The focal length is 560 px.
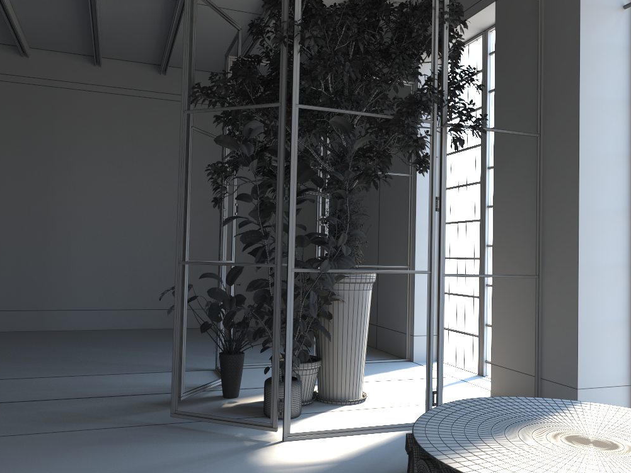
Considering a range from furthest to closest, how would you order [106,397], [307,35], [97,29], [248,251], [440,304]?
[248,251] > [97,29] > [106,397] > [440,304] > [307,35]

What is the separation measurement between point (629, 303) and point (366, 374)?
265cm

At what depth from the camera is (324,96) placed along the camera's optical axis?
167 inches

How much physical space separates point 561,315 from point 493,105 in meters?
2.68

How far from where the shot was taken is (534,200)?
455cm

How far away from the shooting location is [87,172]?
8.78m

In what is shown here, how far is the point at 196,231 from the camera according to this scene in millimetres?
9331

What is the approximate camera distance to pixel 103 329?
8.79m

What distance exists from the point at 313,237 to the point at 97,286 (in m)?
5.38

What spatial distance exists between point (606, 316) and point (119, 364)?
4772 mm

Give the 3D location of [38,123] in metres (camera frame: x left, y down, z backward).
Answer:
(4.25, -1.74, -8.56)

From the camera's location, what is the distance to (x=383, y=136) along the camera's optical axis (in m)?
4.36

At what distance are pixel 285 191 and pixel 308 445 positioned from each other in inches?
65.9

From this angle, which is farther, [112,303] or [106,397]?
[112,303]

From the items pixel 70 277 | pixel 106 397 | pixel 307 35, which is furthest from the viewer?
pixel 70 277

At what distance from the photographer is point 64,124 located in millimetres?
8684

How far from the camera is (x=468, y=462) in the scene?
237 centimetres

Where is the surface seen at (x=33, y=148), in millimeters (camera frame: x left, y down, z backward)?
(4306, -1339, -8529)

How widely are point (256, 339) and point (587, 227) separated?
2651 mm

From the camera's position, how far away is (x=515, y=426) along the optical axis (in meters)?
2.91

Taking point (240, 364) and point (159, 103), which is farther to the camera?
point (159, 103)

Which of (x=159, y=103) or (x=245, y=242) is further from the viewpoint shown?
(x=159, y=103)

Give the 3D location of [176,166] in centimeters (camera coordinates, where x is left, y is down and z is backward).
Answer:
(230, -116, -924)
